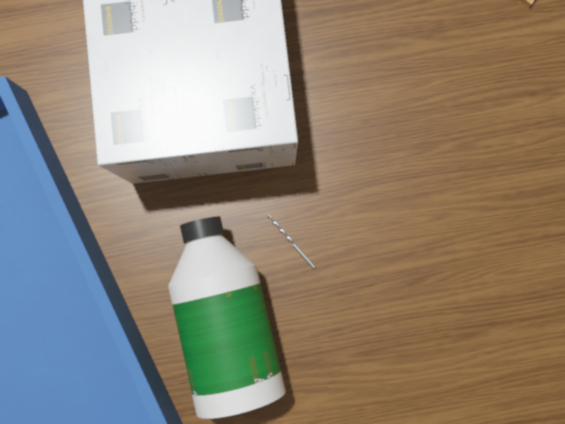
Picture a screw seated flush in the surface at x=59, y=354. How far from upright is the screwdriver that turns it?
0°
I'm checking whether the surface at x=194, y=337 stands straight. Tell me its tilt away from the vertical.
56°
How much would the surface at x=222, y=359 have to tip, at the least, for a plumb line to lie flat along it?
87°
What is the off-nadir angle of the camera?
5°
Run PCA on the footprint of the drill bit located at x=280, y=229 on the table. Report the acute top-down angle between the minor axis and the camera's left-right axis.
42°
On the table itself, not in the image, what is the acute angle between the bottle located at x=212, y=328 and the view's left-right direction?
77°
